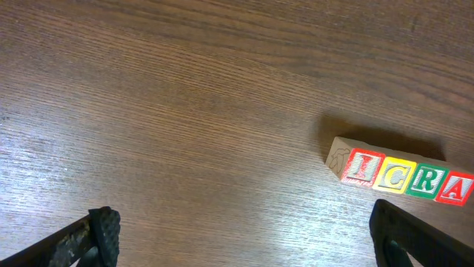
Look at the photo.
Relative to the jaws, the side-to-side position of the green cube is sixteen centimetres right.
From the look of it, the green cube is twenty centimetres from the camera.
